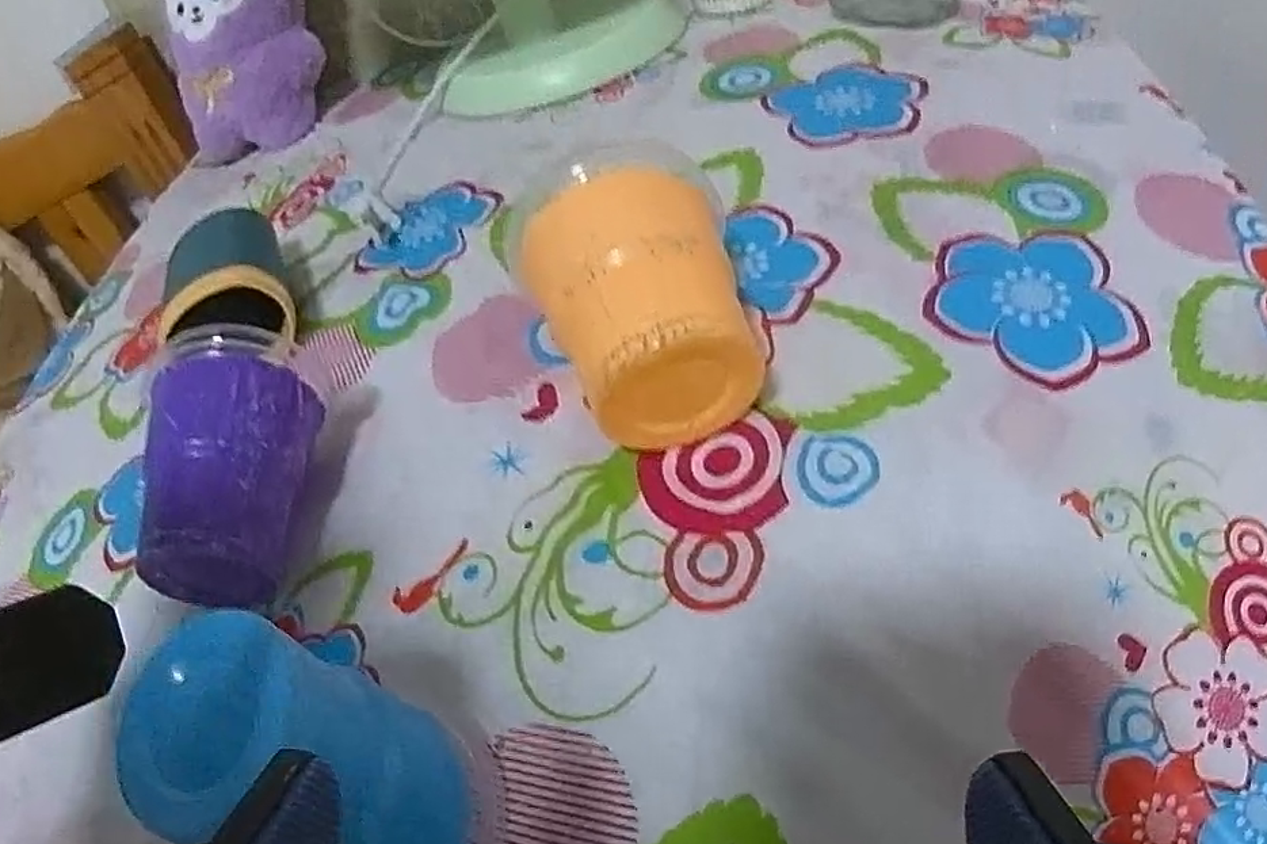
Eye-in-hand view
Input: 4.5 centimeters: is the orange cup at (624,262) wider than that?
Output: Yes
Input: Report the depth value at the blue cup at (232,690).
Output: 15.4 centimeters
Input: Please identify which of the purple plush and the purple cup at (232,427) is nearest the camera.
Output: The purple cup
